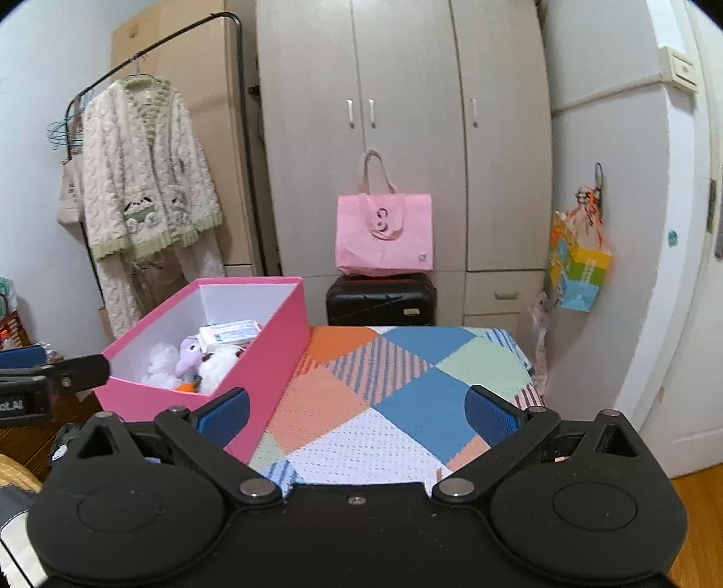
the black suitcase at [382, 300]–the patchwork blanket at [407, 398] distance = 0.659 meters
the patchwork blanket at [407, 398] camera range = 0.416 meters
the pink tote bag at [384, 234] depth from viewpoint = 1.071 meters
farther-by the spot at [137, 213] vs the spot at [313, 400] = 0.466 meters
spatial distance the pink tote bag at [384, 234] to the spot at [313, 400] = 0.757 meters
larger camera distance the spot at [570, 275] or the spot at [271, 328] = the spot at [570, 275]
